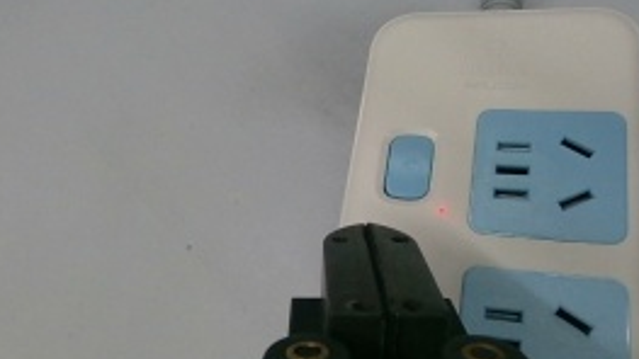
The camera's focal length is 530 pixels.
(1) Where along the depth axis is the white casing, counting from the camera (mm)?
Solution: 142 mm
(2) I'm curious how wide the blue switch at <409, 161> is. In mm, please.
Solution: 12 mm
